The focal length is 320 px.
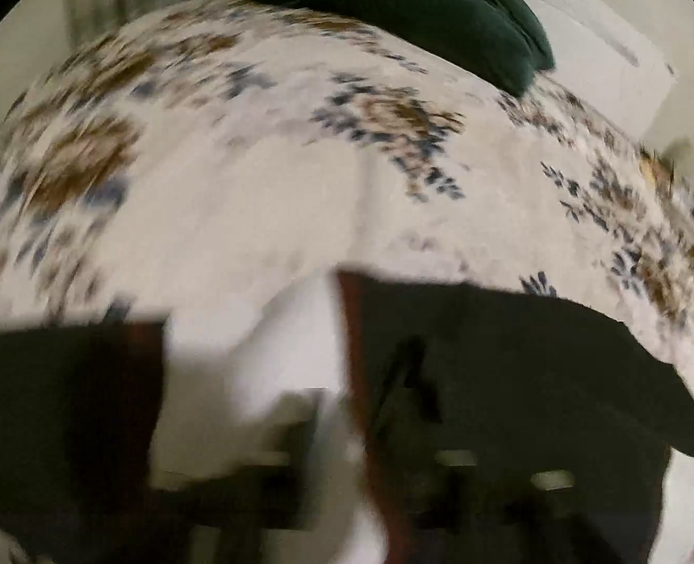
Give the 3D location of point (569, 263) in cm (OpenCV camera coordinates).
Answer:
(22.3, -2.4, 26.4)

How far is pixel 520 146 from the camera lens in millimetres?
369

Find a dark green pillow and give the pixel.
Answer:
[406,5]

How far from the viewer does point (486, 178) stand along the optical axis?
0.299 meters

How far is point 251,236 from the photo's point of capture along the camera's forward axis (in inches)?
8.17

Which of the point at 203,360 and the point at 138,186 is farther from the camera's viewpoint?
the point at 138,186

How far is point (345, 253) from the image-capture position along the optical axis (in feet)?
0.701

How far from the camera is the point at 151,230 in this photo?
196 mm

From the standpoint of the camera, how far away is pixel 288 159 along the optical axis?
0.826ft

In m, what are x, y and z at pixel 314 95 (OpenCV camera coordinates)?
(-0.037, -0.210, 0.314)

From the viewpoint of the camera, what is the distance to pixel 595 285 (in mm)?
258

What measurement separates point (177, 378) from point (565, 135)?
69.4cm

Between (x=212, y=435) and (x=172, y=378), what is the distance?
4.0cm

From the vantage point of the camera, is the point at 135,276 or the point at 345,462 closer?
the point at 345,462

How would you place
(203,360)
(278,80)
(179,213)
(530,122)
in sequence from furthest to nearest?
(530,122)
(278,80)
(179,213)
(203,360)

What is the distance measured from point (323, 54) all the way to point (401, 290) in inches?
15.86

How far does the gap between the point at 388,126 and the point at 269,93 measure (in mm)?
136

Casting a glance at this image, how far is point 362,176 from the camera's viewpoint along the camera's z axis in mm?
256
